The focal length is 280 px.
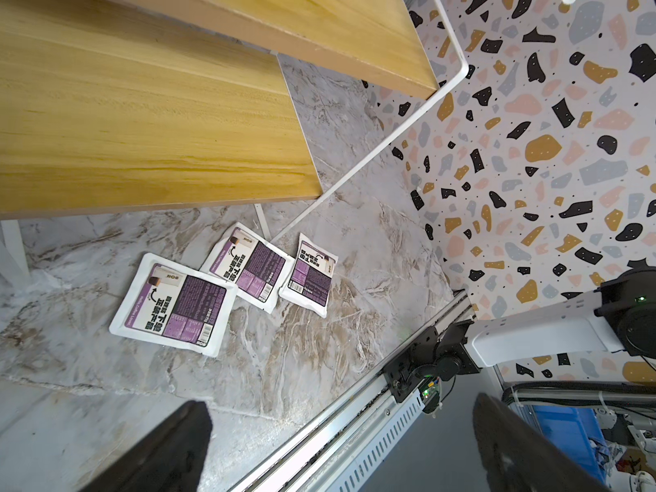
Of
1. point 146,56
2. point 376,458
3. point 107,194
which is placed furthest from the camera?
point 376,458

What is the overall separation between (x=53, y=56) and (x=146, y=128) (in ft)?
0.244

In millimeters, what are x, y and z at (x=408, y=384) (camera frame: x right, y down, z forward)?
(162, 258, 533)

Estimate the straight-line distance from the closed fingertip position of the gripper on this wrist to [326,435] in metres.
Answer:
0.400

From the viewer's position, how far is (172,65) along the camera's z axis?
0.289m

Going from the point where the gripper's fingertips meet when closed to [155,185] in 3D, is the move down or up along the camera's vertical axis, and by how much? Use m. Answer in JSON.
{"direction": "up", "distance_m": 0.102}

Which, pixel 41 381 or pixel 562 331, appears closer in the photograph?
pixel 41 381

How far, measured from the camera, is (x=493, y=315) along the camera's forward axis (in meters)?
0.744

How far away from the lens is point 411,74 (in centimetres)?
20.7

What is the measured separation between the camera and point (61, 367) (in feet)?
0.974

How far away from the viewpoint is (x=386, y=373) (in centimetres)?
51.9

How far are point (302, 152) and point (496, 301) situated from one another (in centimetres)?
67.3

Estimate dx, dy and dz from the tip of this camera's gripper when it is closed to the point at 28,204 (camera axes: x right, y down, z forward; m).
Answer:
(-0.207, -0.080, 0.105)

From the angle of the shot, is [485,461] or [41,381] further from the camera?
[41,381]

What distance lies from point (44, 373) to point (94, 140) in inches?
9.05

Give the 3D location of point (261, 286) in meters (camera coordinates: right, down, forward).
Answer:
(-0.102, 0.061, 0.435)

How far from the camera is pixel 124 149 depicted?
9.53 inches

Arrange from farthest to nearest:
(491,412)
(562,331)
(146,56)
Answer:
(562,331), (146,56), (491,412)

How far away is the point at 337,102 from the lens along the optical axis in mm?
719

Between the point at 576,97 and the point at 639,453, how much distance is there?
105.9 cm

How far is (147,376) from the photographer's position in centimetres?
33.2

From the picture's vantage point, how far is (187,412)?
3.31 inches

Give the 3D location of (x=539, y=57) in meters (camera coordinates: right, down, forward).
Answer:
(0.451, -0.375, 0.579)

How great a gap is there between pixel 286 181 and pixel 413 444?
50.7 centimetres

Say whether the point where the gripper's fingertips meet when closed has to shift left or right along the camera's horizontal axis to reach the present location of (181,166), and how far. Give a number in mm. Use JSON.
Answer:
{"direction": "left", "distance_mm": 139}

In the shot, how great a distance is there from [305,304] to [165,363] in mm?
209

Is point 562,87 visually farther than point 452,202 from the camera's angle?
No
